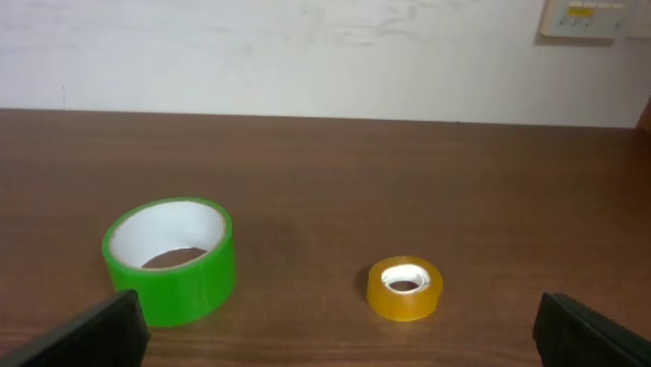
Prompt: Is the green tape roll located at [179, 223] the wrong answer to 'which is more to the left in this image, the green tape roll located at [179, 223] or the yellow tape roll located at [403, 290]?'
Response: no

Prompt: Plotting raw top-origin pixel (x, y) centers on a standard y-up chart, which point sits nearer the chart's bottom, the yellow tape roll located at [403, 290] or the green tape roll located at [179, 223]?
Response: the green tape roll

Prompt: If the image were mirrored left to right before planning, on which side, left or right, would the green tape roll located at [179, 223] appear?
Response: right

